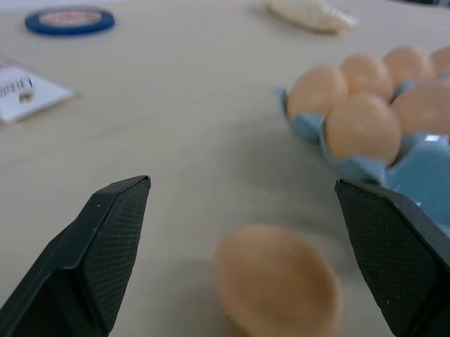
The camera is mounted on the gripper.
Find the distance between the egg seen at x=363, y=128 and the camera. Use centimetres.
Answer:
Looks like 15.0 centimeters.
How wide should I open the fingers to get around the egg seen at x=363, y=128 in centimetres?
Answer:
Looks like 4.1 centimeters.
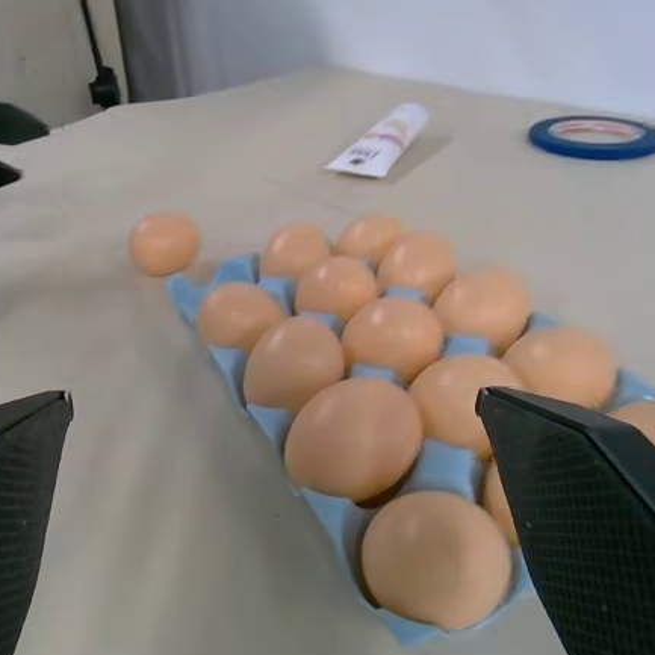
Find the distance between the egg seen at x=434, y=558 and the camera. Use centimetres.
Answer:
Looks like 17.0 centimeters.
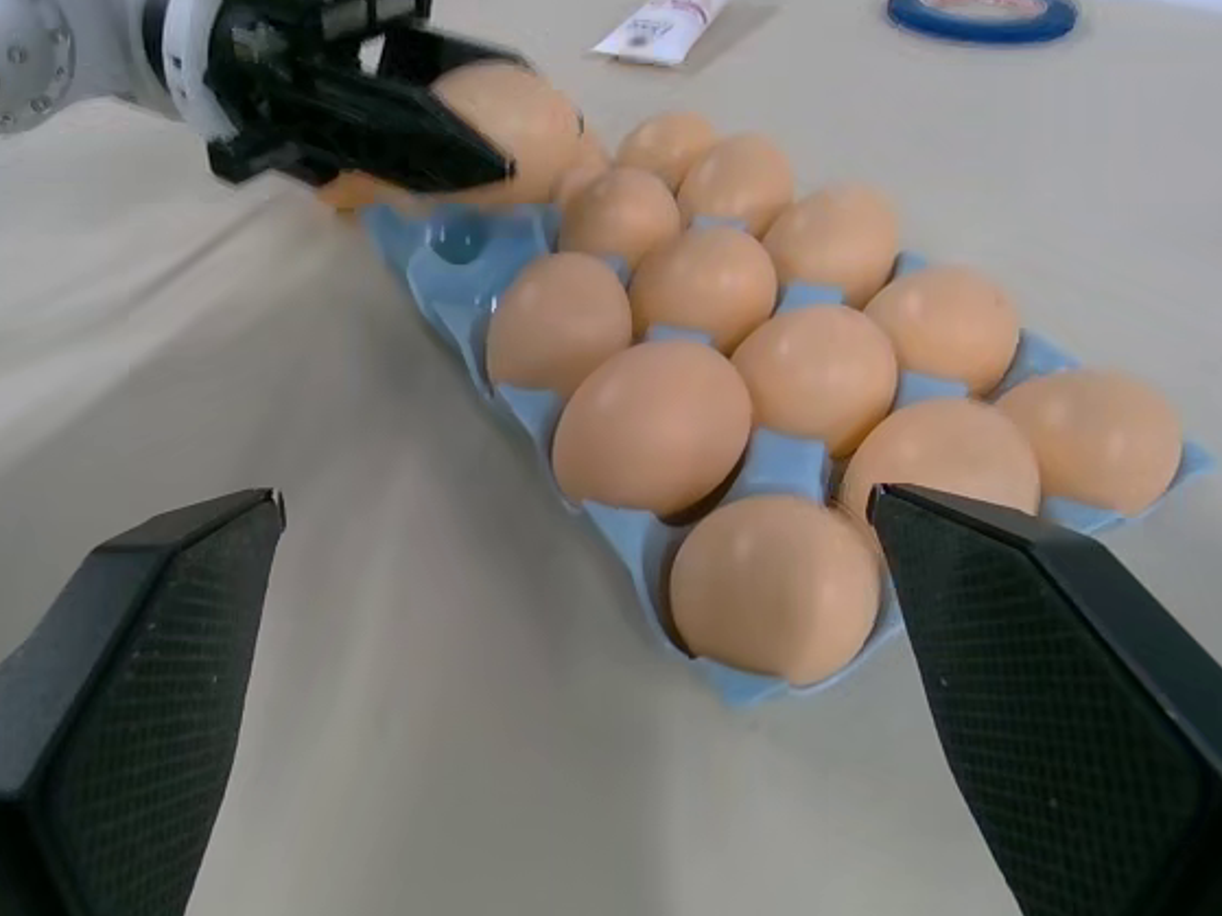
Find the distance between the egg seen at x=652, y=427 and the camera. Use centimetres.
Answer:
Looks like 20.5 centimeters.
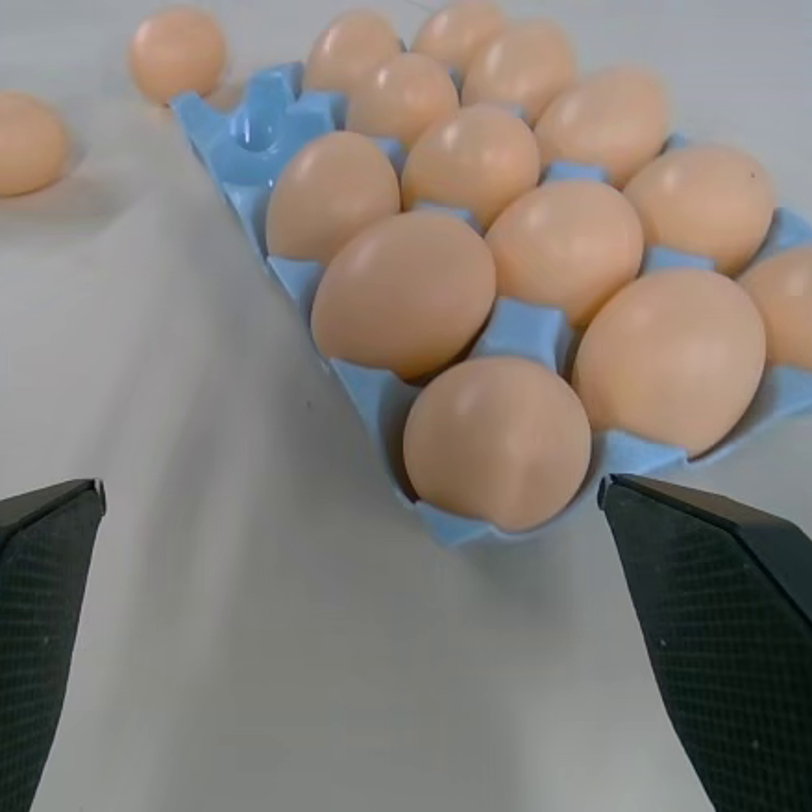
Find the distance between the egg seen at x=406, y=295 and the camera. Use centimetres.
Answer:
Looks like 18.5 centimeters.
